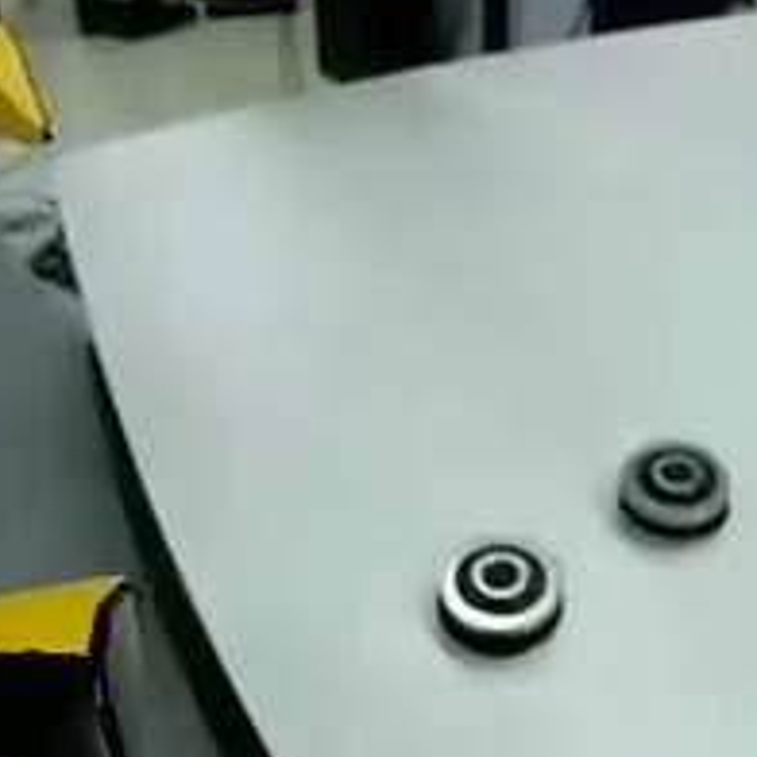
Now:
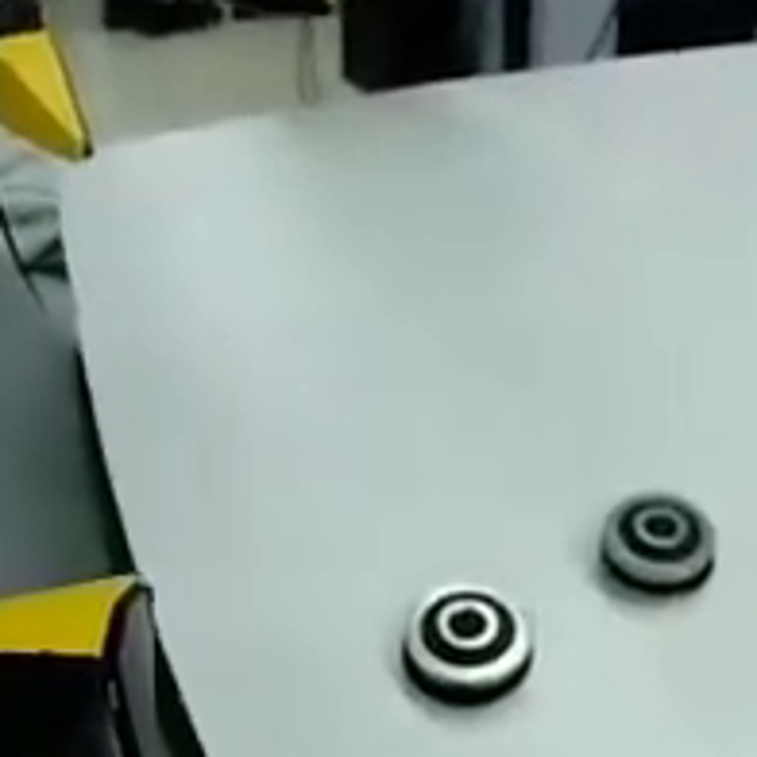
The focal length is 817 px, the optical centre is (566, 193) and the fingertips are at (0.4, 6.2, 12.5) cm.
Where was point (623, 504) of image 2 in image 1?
[639, 453]
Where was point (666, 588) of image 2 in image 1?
[685, 532]
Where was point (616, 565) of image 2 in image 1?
[635, 512]
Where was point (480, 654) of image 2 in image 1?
[513, 604]
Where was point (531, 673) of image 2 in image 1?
[561, 622]
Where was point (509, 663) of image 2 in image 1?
[540, 612]
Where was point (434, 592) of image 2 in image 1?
[465, 545]
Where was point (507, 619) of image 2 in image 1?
[538, 569]
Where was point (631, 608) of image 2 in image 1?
[652, 553]
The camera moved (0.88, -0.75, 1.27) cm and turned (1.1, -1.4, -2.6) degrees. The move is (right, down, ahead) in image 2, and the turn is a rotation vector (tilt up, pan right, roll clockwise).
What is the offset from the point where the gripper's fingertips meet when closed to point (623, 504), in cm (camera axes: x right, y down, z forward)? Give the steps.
Same point in image 1: (639, 453)
Lens distortion: too large to triangulate
Depth by eye ≈ 28.8 cm
Right of the camera ≈ 2.1 cm
Down from the camera ≈ 11.6 cm
Offset = (right, down, depth) - fingertips = (2.1, 11.6, 28.8) - (0.4, 6.2, 12.5) = (1.7, 5.4, 16.3) cm
Is that point where the fingertips would close? no
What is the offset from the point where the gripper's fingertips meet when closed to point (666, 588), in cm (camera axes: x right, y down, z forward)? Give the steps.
Same point in image 1: (685, 532)
Lens distortion: too large to triangulate
Depth by eye ≈ 26.6 cm
Right of the camera ≈ 3.6 cm
Down from the camera ≈ 14.1 cm
Offset = (right, down, depth) - fingertips = (3.6, 14.1, 26.6) - (0.4, 6.2, 12.5) = (3.2, 7.9, 14.1) cm
Is that point where the fingertips would close? no
